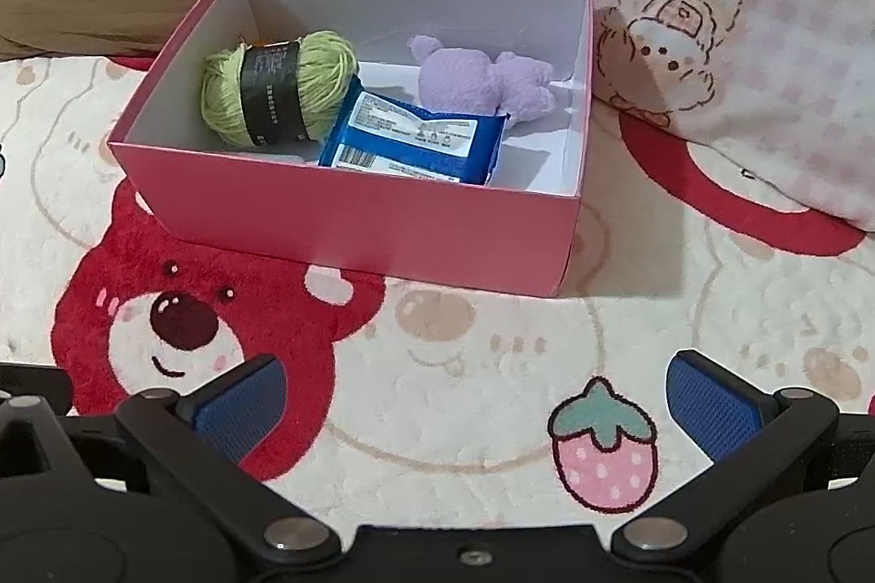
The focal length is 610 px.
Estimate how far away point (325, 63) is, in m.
0.40
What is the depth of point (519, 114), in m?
0.43
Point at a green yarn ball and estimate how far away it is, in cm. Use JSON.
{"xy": [277, 85], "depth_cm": 38.8}
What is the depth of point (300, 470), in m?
0.30
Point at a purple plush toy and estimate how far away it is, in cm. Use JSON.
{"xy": [477, 73], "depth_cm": 42.6}
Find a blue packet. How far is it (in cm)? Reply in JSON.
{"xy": [415, 140], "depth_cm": 40.0}
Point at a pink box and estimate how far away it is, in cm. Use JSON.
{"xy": [354, 220], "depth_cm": 33.0}
